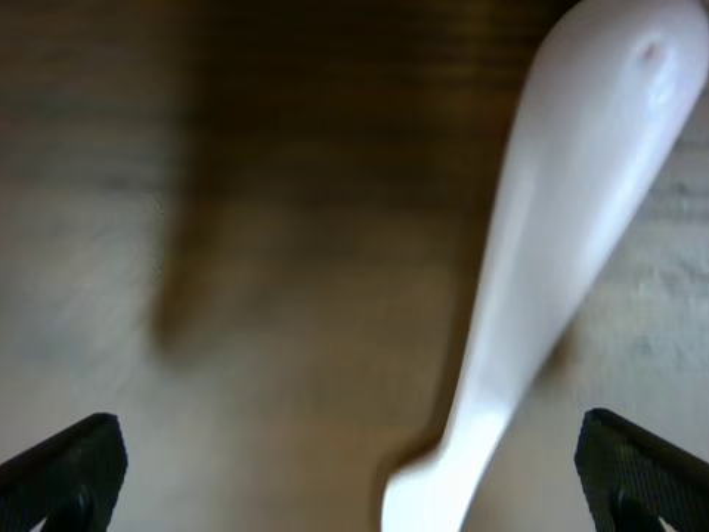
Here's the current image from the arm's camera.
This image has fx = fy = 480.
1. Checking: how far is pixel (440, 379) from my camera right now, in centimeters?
10.1
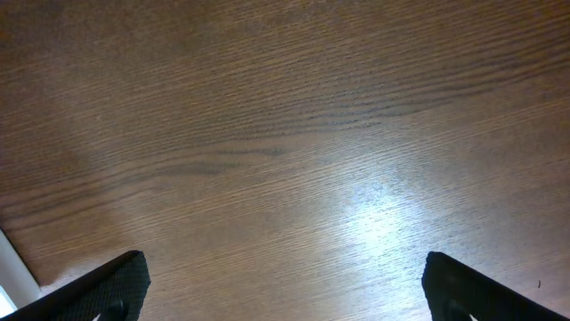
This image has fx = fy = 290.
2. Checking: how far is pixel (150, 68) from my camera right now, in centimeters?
19.4
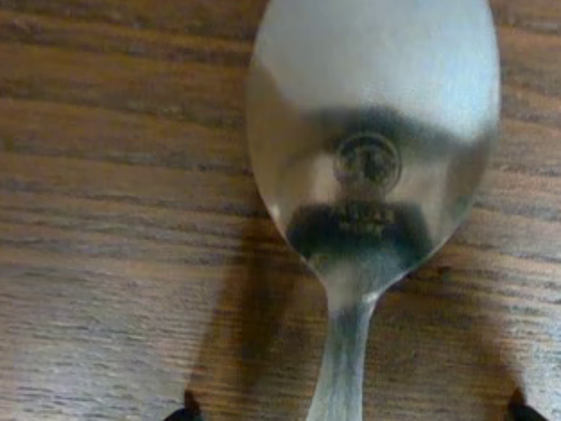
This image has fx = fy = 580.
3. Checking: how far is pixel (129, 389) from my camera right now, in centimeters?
9.7
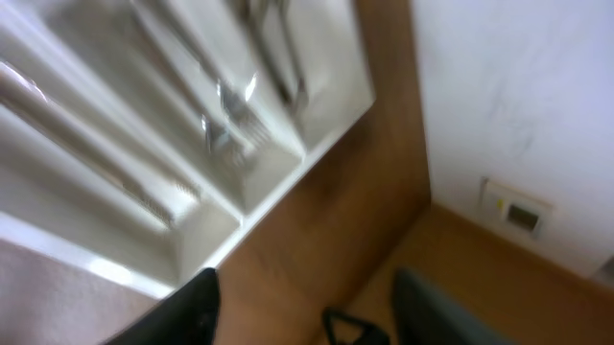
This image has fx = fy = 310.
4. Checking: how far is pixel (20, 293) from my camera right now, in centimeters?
26.4
